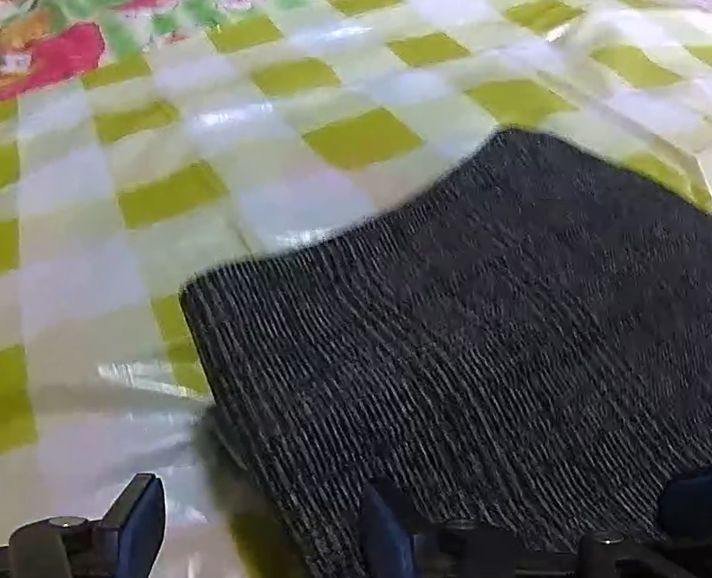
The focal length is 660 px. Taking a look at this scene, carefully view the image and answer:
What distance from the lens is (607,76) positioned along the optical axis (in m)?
0.409

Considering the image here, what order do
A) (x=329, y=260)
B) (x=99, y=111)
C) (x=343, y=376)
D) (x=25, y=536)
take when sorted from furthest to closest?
(x=99, y=111) > (x=329, y=260) > (x=343, y=376) > (x=25, y=536)

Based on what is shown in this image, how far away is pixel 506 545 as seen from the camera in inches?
3.67

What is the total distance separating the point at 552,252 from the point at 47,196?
0.879 ft

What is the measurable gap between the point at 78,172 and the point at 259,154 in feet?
0.356

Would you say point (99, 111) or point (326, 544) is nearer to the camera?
point (326, 544)

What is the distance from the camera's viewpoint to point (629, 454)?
0.537 feet

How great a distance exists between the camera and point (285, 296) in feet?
0.658

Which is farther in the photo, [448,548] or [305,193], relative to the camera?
[305,193]

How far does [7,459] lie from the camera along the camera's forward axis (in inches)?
7.87

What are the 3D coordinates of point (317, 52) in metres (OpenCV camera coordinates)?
(-0.025, -0.176, 0.471)

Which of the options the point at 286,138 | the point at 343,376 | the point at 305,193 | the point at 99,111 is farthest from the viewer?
the point at 99,111

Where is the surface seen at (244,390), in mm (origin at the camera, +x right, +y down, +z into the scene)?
(-30, 27, 174)

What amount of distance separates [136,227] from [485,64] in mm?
273

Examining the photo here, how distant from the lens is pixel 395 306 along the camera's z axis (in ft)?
0.661

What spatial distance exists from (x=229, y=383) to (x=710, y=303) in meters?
0.165

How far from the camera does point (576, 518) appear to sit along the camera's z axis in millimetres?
153

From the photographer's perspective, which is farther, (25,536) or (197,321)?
(197,321)

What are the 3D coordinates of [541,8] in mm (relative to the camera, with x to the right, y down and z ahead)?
(161, -234, 504)

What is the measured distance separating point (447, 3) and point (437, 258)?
15.47 inches

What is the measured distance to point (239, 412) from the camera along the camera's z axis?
17.0 centimetres

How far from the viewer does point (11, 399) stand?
220mm

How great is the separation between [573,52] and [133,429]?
1.301 ft
